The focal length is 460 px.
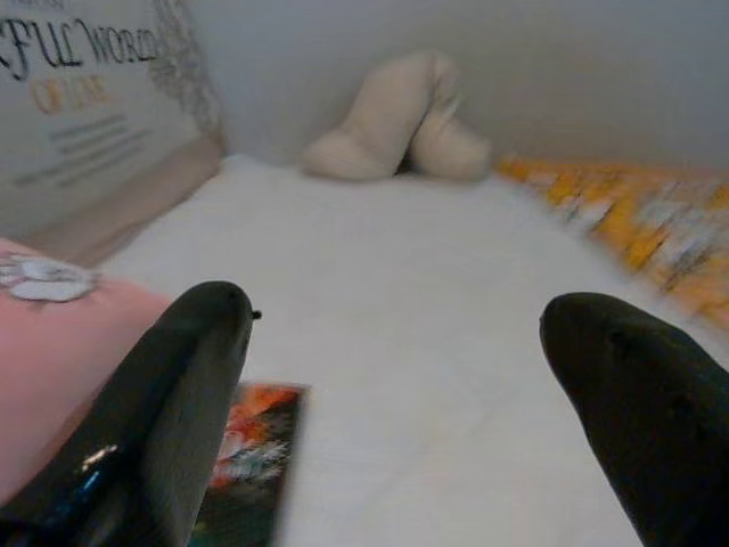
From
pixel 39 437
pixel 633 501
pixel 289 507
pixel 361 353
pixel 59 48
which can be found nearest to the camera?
pixel 633 501

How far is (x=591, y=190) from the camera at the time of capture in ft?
3.628

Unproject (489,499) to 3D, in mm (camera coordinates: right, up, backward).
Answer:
(90, -164, -327)

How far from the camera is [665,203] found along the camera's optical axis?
40.89 inches

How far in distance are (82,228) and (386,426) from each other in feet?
1.775

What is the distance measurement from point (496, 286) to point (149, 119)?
28.74 inches

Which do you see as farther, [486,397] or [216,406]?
[486,397]

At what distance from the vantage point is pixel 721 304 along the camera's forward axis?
0.598 metres

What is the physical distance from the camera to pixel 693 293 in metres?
0.631

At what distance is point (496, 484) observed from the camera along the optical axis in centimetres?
34.0

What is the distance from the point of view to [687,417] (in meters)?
0.063

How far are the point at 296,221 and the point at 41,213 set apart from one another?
377mm

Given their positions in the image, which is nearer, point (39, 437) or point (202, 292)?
point (202, 292)

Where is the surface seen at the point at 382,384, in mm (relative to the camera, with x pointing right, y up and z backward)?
(18, -108, -433)

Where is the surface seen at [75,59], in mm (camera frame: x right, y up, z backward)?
(-438, 320, -704)

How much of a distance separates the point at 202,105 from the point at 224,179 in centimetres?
25.7

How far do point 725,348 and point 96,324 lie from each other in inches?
25.07

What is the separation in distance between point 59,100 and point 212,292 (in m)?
0.731

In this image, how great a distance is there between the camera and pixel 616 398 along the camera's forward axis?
7.7 centimetres

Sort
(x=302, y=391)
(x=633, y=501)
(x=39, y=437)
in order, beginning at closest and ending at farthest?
(x=633, y=501) → (x=39, y=437) → (x=302, y=391)

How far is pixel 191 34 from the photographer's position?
1.172m

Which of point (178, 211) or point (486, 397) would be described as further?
point (178, 211)

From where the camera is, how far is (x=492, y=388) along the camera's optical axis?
441 mm
